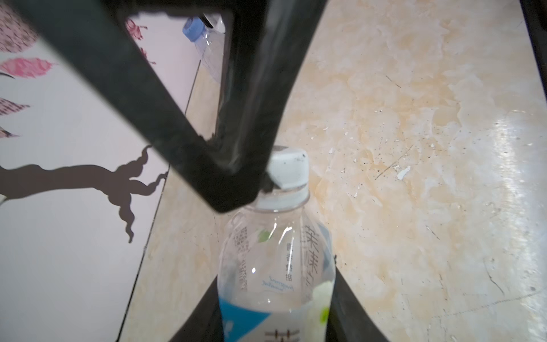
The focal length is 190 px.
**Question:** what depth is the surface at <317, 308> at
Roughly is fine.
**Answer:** The depth is 69 mm.

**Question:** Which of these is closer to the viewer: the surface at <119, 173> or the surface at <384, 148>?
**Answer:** I'd say the surface at <384, 148>.

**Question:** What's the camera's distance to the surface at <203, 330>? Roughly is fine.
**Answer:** 58 mm, roughly.

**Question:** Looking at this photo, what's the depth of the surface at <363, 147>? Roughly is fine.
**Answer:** It's roughly 292 mm from the lens.

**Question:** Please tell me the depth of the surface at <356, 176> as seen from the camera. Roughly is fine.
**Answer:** The surface at <356, 176> sits about 285 mm away.

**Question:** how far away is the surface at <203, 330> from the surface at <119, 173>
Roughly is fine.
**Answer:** It's about 588 mm.

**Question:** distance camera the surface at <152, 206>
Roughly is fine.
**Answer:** Depth: 554 mm.

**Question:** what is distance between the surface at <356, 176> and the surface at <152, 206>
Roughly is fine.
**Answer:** I'd say 558 mm.

